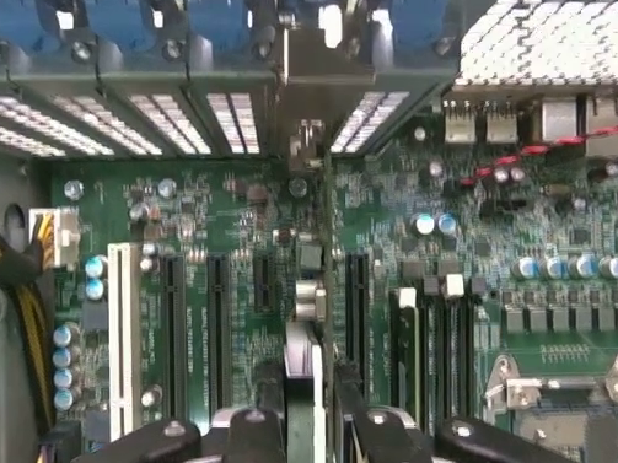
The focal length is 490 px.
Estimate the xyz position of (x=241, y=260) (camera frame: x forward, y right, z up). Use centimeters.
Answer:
(21.5, -3.0, -1.3)

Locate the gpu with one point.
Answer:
[305,302]

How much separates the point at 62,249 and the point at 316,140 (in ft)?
0.371

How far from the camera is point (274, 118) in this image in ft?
0.481

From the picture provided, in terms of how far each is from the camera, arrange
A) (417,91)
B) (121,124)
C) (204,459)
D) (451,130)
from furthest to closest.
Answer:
1. (451,130)
2. (121,124)
3. (417,91)
4. (204,459)

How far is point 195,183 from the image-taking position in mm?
215

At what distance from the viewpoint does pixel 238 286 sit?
8.47 inches

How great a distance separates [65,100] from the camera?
12.3cm

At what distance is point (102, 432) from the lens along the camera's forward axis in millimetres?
204

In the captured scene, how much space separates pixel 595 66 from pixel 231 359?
7.06 inches

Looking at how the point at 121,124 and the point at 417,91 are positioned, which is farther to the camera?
the point at 121,124

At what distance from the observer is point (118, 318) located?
201mm

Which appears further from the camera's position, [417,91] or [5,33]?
[417,91]

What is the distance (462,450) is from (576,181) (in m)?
0.173

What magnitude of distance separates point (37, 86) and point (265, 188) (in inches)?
4.56

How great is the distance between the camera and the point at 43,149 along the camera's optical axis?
0.604 ft

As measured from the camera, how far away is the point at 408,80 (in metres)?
0.117

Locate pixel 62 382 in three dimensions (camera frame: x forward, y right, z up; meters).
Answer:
(0.202, -0.107, -0.065)
